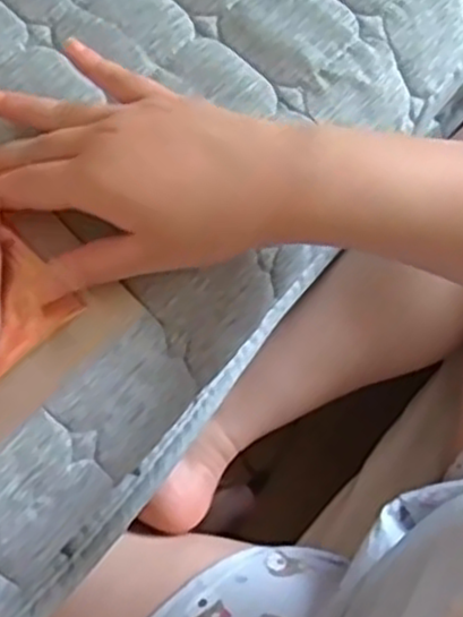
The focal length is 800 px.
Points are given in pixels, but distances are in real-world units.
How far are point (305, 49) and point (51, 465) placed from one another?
24.7cm

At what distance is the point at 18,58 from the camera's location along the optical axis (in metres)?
0.435

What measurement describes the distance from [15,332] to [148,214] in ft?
0.303

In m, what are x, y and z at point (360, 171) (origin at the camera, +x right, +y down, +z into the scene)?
(0.057, -0.061, 0.348)

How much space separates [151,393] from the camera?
424mm

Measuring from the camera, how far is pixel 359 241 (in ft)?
1.189

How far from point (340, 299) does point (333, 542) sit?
20.4 cm

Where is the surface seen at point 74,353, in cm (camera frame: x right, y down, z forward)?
(-7.4, 2.0, 39.5)

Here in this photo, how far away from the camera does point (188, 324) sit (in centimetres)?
41.8

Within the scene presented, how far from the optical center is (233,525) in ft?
3.453

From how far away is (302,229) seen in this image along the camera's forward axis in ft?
1.176

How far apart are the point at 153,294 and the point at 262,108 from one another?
114 millimetres

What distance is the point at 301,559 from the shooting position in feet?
2.034

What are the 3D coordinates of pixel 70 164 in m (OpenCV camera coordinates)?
(-0.073, -0.066, 0.365)

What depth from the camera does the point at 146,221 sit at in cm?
36.1

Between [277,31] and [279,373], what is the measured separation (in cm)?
29.3

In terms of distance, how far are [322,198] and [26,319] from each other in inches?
6.17

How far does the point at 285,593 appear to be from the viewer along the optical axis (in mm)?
586
